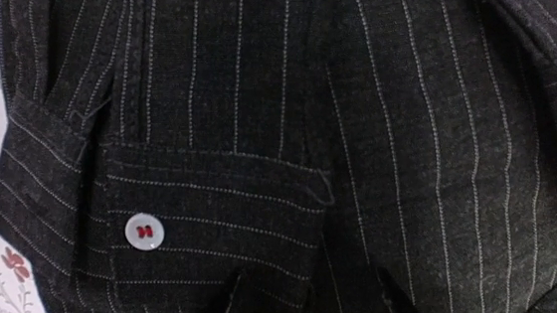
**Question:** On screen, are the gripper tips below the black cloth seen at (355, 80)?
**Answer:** yes

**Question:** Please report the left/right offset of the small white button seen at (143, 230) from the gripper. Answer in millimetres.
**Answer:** left by 45 millimetres

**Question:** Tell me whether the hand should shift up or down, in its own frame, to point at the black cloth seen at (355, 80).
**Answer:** up

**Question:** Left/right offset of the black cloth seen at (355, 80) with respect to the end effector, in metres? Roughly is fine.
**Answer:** right by 0.01 metres

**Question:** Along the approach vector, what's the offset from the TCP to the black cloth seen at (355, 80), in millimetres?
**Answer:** 16 millimetres

